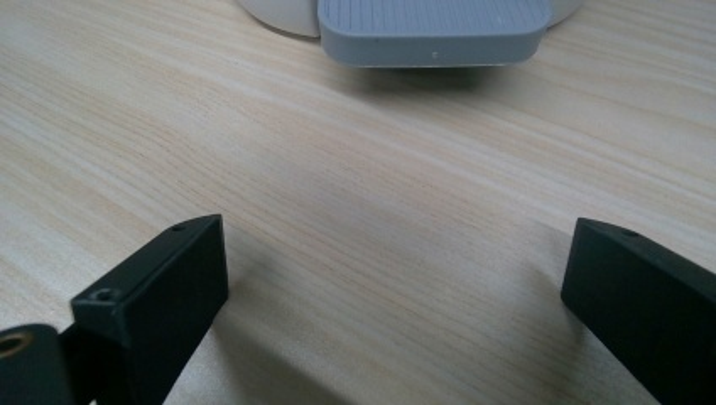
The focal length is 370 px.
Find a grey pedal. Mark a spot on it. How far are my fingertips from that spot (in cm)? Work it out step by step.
Where the fingertips would meet: pixel (386, 223), depth ≈ 11.2 cm
Grey pedal: pixel (379, 32), depth ≈ 10.0 cm
Ahead = object depth - fingertip depth = 10.0 - 11.2 = -1.2 cm
Right of the fingertips ≈ -0.3 cm
Down from the fingertips ≈ -5.3 cm
Straight-line distance = sqrt(ahead^2 + right^2 + down^2) = sqrt((-1.2)^2 + (-0.3)^2 + (-5.3)^2) = 5.4 cm
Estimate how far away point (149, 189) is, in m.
0.115
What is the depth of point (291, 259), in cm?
10.5
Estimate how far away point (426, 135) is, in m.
0.124
